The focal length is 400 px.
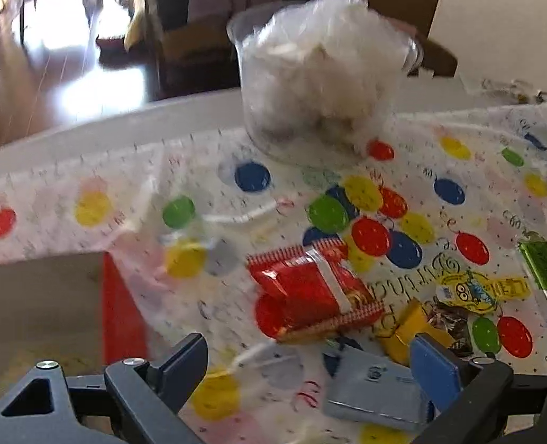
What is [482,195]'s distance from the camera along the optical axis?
1.549ft

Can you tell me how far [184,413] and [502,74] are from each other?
1105 millimetres

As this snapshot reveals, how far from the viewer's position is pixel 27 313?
0.29 metres

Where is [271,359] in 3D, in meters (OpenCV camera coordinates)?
(-0.003, 0.117, 0.326)

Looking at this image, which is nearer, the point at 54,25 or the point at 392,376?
the point at 392,376

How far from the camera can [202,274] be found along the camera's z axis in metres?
0.38

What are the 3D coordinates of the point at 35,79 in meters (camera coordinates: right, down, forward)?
(-1.596, -0.960, 2.175)

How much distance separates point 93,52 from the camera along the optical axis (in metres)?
2.38

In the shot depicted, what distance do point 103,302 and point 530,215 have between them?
0.51 m

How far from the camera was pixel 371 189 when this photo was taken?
1.535ft

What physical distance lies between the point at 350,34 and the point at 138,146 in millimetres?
303

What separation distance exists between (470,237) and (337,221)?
161mm

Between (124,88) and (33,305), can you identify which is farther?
(124,88)

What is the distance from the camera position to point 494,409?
0.234 ft

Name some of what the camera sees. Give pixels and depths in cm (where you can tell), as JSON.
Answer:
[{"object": "green packet", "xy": [544, 268], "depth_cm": 37.7}, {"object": "dotted tablecloth", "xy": [113, 188], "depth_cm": 45.0}, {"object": "yellow cartoon packet", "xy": [478, 292], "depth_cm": 36.6}, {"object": "clear tub", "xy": [325, 104]}, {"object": "grey-blue packet", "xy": [375, 395], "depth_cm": 28.9}, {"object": "red packet", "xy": [309, 289], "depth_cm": 33.3}]

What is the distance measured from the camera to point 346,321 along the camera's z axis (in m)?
0.32

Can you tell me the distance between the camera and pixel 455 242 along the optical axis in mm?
420

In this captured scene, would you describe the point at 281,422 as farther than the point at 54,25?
No
